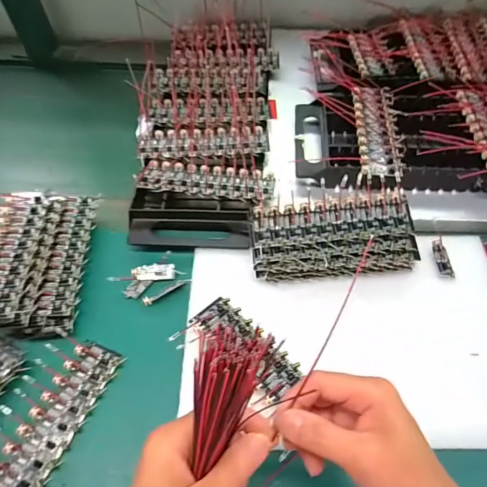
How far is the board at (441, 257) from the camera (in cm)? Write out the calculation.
Edge pixels: (437, 237), (451, 278)
Actual size ~ 4.6 cm
Size in the image = sqrt((451 - 437)**2 + (278 - 237)**2) = 43 px
Focal length ~ 370 px
Depth = focal length * actual size / size in the image = 370 * 4.6 / 43 = 39.6 cm
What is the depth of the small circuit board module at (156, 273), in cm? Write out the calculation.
Edge pixels: (130, 274), (176, 271)
Actual size ~ 4.9 cm
Size in the image = sqrt((176 - 130)**2 + (274 - 271)**2) = 46 px
Depth = focal length * actual size / size in the image = 370 * 4.9 / 46 = 39.4 cm
